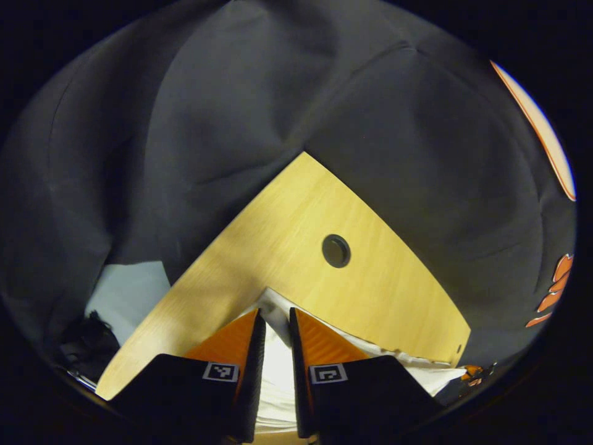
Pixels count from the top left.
Q: How much extra depth does the point at (270, 176) have over the light wooden tabletop at (280, 246)?
A: 7.8 centimeters
Q: Depth reading at the point at (285, 285)?
A: 22.8 centimeters
Q: Which of these is closer to the viewer: the point at (322, 150) or the point at (145, 144)?
A: the point at (145, 144)
Q: Which one is closer up, the point at (370, 349) or the point at (441, 253)?
A: the point at (370, 349)
Q: Is the point at (435, 227) less than 17 centimeters away from where the picture was taken?
A: no
Q: Estimate the true distance between the light wooden tabletop at (280, 246) and the point at (285, 285).
A: 5.6 centimeters
